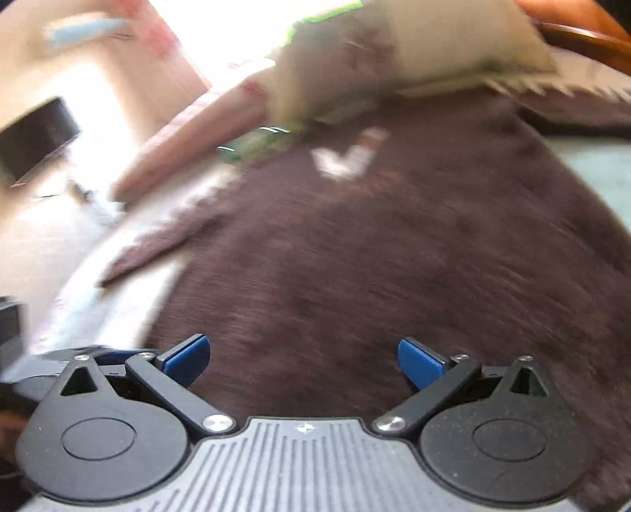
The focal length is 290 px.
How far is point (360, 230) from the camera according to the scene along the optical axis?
0.228m

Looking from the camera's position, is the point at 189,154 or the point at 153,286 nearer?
the point at 153,286

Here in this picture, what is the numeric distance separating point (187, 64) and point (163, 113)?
52.4 centimetres

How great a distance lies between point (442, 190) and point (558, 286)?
12.5 centimetres

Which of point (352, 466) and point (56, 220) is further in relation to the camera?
point (56, 220)

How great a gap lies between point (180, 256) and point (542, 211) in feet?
1.482

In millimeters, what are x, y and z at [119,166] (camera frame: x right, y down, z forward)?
(-1406, -796, 1818)

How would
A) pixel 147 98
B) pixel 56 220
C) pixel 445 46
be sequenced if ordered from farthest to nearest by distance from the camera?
pixel 147 98, pixel 56 220, pixel 445 46

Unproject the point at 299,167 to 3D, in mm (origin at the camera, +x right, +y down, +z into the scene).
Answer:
(-7, -146, 403)

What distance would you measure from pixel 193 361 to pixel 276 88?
68.4 cm

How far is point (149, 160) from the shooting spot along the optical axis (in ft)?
3.529

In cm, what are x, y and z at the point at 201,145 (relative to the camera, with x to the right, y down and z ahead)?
(-38.2, -46.5, 97.6)

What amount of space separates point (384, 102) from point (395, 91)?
97 millimetres

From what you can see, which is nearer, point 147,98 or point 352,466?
point 352,466

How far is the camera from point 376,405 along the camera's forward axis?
12.8 cm

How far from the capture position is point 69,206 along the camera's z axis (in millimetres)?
1442

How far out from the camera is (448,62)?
1.313ft

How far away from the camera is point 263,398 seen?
0.162 m

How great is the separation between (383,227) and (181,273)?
0.250 m

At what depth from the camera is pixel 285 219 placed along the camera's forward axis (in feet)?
1.003

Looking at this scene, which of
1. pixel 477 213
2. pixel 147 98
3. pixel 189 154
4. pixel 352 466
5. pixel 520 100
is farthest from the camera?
pixel 147 98

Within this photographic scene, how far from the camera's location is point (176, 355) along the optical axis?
0.099 meters

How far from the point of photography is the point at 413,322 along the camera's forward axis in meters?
0.150
